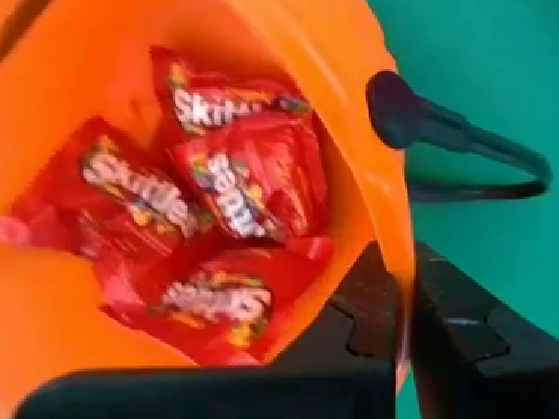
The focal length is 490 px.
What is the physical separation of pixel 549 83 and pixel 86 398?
0.224 m

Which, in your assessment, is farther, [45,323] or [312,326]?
[45,323]

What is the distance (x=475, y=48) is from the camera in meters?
0.210

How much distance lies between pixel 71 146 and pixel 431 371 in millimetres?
155

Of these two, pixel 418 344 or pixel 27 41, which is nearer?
pixel 418 344

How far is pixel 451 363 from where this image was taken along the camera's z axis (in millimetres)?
66

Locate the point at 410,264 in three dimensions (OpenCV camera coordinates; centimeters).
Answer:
(2.4, 1.0, 8.7)

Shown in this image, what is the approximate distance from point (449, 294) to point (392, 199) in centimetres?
1.9

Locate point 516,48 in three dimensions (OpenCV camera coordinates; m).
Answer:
(0.106, -0.072, 0.204)

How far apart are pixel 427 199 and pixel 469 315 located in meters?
0.169

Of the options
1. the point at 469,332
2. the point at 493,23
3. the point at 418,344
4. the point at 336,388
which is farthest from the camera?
the point at 493,23

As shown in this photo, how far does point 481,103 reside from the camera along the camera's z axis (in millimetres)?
213

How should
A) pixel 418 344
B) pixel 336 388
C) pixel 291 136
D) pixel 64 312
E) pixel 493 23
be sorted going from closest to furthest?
pixel 336 388, pixel 418 344, pixel 291 136, pixel 64 312, pixel 493 23

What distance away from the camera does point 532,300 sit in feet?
0.725

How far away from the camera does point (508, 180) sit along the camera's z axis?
0.215 m

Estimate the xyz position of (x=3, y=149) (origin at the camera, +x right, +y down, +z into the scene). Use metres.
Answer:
(-0.091, -0.020, 0.175)

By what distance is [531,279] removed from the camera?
0.721 ft

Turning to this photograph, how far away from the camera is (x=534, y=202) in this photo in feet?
0.699

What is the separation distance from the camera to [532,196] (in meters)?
0.213

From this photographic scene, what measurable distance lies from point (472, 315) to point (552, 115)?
6.92 inches

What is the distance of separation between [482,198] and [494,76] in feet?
0.186

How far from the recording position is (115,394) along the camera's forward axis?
37 millimetres
